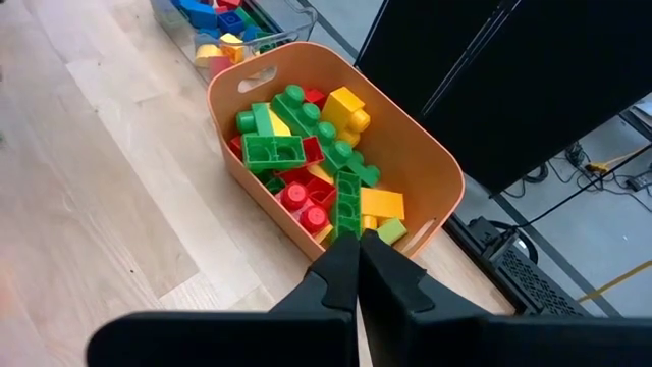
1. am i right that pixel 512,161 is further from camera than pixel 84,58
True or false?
True
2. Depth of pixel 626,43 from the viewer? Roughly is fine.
Around 40 inches
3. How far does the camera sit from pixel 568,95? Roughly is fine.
Around 47 inches
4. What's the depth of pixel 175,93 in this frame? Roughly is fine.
Around 19 inches
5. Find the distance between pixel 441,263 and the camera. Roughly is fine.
Around 18 inches
